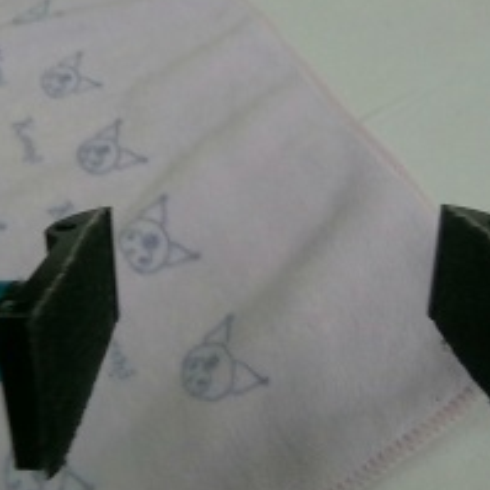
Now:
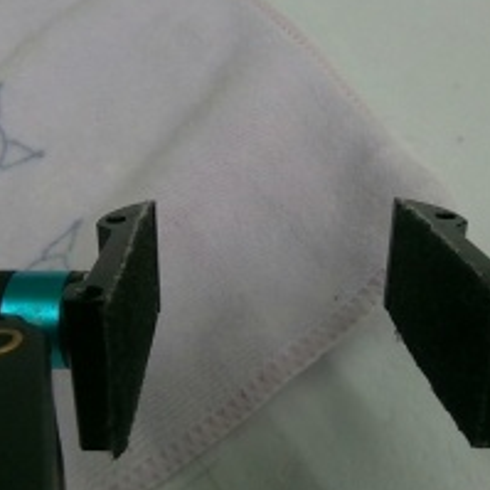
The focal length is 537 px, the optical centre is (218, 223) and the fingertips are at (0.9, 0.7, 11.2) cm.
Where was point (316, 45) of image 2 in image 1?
[416, 179]
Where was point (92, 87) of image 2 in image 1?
[236, 202]
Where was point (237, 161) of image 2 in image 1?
[356, 277]
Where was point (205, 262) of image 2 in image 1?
[332, 358]
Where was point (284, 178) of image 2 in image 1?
[392, 293]
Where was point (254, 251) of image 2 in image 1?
[369, 350]
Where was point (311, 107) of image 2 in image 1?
[413, 234]
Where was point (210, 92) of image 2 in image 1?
[332, 216]
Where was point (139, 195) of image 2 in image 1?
[278, 299]
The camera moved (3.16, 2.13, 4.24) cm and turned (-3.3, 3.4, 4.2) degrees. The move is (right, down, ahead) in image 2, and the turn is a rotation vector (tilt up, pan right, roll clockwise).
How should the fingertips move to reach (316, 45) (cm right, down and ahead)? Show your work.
Same point in image 1: (416, 179)
Lens distortion: small
With the camera's turn undone = (416, 179) rotated by (3.3, -3.4, -4.2) degrees = (377, 136)
Shift in y = 136 - 45 = 91 px
Pixels from centre = 136 - 223 = -87 px
Depth = (focal length · move down - pixels from centre · move ahead) / shift = (537 · 2.13 - (-87) · 4.24) / 91 = (1143.81 - (-368.88)) / 91 = 1512.69 / 91 = 16.6 cm
Right of the camera = (x - centre x) · depth / focal length = (316 - 218) · 16.6 / 537 = 3.0 cm
Down from the camera = (y - centre y) · depth / focal length = (45 - 223) · 16.6 / 537 = -5.5 cm
Offset = (right, down, depth) - fingertips = (3.0, -5.5, 16.6) - (0.9, 0.7, 11.2) = (2.1, -6.2, 5.4) cm
If I closed now, would that point be between the fingertips? no
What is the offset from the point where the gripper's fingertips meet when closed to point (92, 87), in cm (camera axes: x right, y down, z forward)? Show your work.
Same point in image 1: (236, 202)
Lens distortion: small
With the camera's turn undone = (236, 202) rotated by (3.3, -3.4, -4.2) degrees = (201, 171)
Shift in x = 201 - 92 = 109 px
Pixels from centre = 201 - 218 = -17 px
Depth = (focal length · move right - pixels from centre · move ahead) / shift = (537 · 3.16 - (-17) · 4.24) / 109 = (1696.92 - (-72.08)) / 109 = 1769 / 109 = 16.2 cm
Right of the camera = (x - centre x) · depth / focal length = (92 - 218) · 16.2 / 537 = -3.8 cm
Down from the camera = (y - centre y) · depth / focal length = (87 - 223) · 16.2 / 537 = -4.1 cm
Offset = (right, down, depth) - fingertips = (-3.8, -4.1, 16.2) - (0.9, 0.7, 11.2) = (-4.7, -4.8, 5.0) cm
If I closed now, would that point be between the fingertips? no
